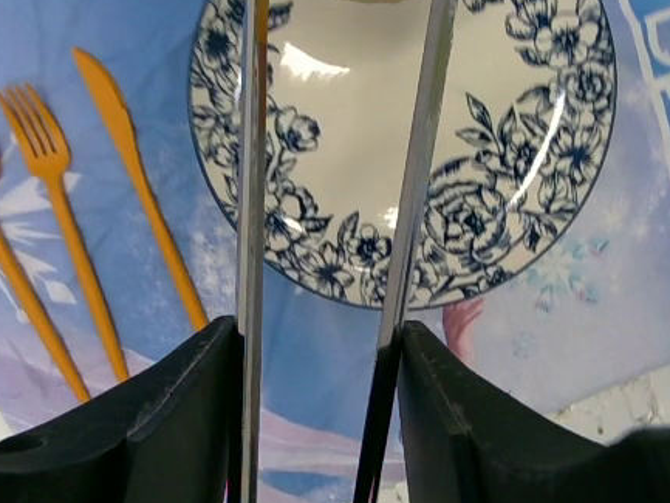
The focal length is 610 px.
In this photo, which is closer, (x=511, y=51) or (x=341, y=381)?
(x=511, y=51)

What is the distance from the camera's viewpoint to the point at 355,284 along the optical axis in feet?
1.064

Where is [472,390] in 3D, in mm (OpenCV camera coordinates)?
(22, 22, 95)

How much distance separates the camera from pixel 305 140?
0.317 meters

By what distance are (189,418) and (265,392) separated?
25.6 centimetres

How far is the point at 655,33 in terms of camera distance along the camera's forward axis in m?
0.324

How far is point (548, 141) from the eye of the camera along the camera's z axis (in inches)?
12.78

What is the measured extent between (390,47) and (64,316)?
227 mm

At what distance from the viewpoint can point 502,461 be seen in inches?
2.36

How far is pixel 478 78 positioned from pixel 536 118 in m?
0.038

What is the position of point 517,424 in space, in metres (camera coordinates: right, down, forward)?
(0.025, 0.023, 0.080)

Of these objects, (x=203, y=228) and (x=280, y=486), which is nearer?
(x=203, y=228)

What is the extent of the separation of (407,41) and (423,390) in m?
0.250

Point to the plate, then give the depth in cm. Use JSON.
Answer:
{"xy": [536, 82], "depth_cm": 31.9}

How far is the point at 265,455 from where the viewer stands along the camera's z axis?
357 mm

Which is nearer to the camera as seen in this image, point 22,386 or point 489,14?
point 489,14

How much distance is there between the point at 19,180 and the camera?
0.314m

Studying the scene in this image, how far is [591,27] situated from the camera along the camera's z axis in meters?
0.305
